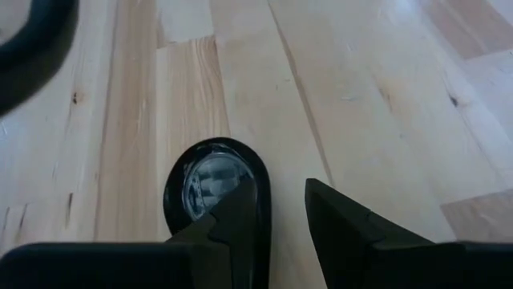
Shift the hand to face the small glossy black teardrop-shaped plate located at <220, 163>: how much over and up or down?
a. 29 mm to the left, 3 mm up b. 29 mm to the right, 3 mm up
a. 29 mm to the left, 3 mm up
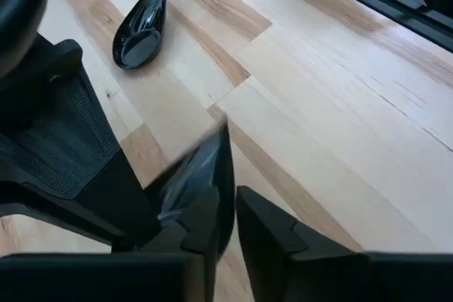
Shift the hand to face the glossy black teardrop plate located at <140, 32>: how much over and up or down?
a. 68 mm to the right, 73 mm up b. 68 mm to the left, 73 mm up c. 68 mm to the right, 73 mm down d. 68 mm to the left, 73 mm down
b. 68 mm to the left, 73 mm up
